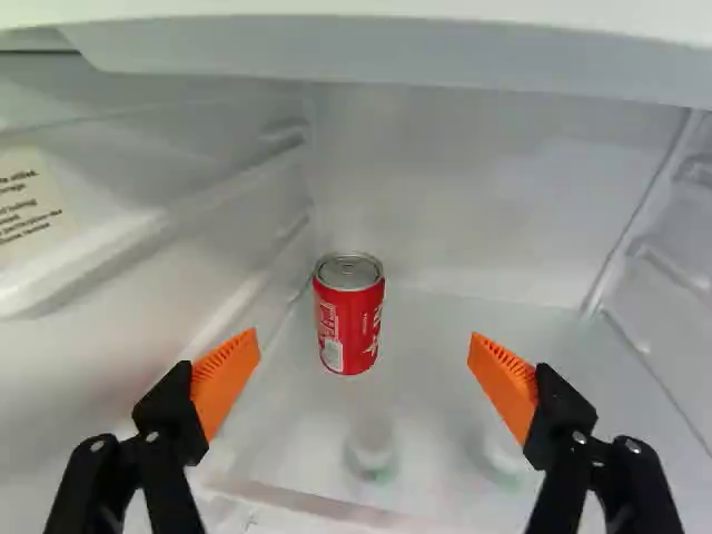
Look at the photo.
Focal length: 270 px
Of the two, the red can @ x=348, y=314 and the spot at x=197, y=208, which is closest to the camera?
Pretty sure it's the spot at x=197, y=208.
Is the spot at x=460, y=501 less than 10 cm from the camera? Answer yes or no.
no
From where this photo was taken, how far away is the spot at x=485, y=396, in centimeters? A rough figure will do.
That's 27 cm.
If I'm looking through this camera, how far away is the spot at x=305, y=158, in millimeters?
292 mm from the camera.
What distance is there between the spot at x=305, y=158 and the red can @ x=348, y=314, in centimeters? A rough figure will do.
Roughly 19 cm in a straight line.
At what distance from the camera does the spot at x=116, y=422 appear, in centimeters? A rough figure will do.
12 cm, roughly.
